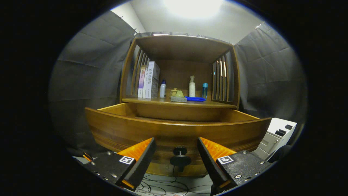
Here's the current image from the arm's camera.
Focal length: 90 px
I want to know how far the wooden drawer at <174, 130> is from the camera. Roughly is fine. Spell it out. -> Fourteen centimetres
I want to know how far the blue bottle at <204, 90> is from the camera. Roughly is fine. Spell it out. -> Sixty centimetres
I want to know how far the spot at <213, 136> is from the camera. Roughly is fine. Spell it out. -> Fifteen centimetres
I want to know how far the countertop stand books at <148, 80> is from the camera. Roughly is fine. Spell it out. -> Forty-eight centimetres
